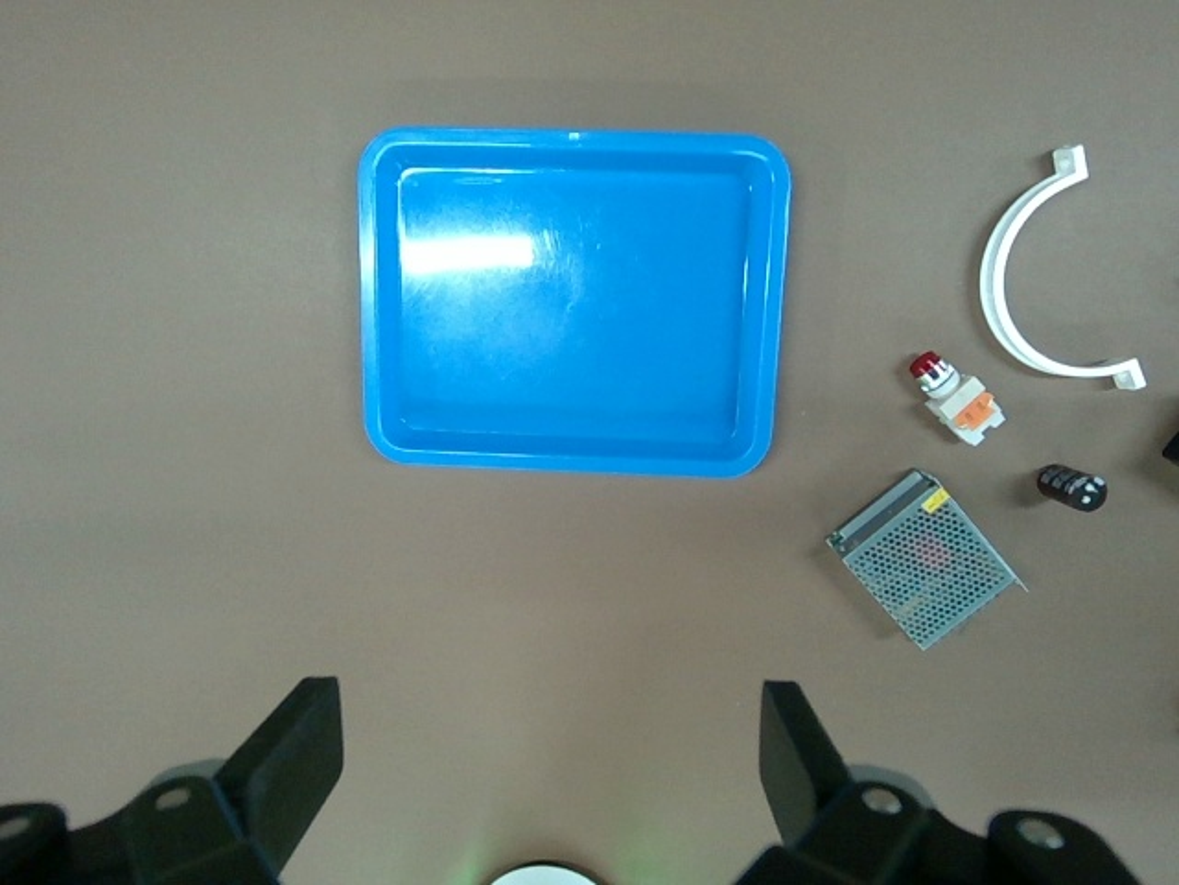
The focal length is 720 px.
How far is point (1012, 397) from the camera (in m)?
0.59
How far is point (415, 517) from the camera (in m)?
0.62
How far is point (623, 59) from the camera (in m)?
0.55
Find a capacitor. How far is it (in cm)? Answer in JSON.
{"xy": [1082, 489], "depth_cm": 54.9}
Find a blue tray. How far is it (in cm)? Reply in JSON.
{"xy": [571, 290], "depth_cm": 58.2}
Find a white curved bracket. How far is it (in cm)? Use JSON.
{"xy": [1071, 165], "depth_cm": 53.2}
